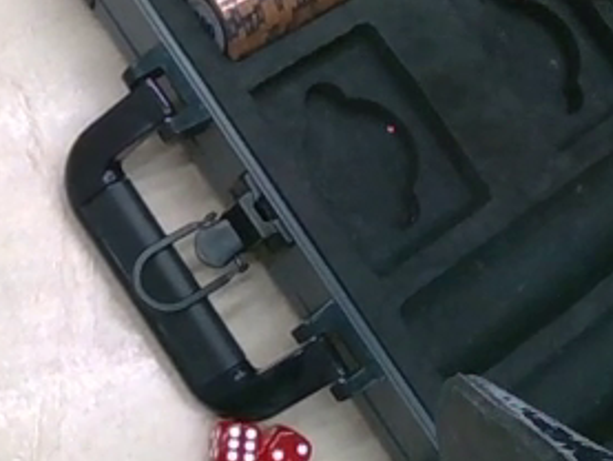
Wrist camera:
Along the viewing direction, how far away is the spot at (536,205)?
Maybe 0.414 metres.
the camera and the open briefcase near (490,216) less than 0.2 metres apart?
nope
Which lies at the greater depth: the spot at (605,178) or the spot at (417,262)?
The spot at (605,178), it's more distant.
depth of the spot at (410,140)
Somewhere near 0.415 metres.
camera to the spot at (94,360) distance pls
About 0.382 metres from the camera.
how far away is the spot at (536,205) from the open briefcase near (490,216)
Roughly 0.024 metres in a straight line.
